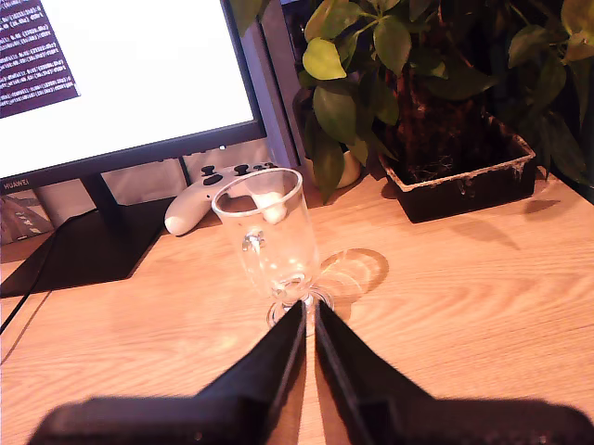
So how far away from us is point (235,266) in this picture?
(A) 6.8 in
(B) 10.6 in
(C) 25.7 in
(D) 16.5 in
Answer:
D
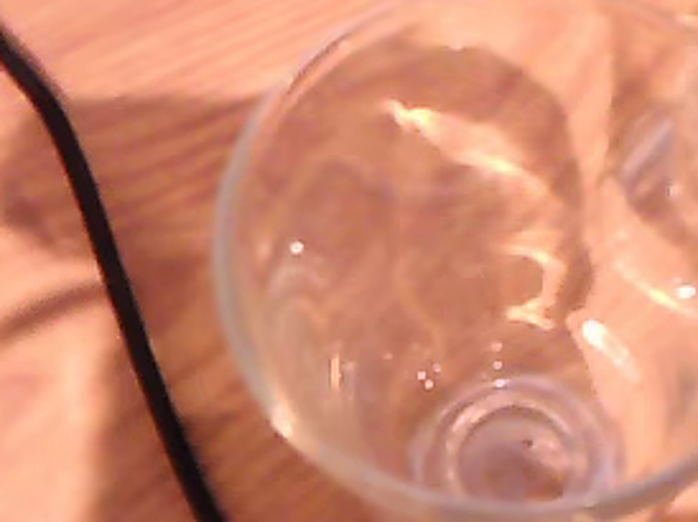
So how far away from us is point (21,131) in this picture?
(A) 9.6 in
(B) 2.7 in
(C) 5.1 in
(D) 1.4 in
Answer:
A
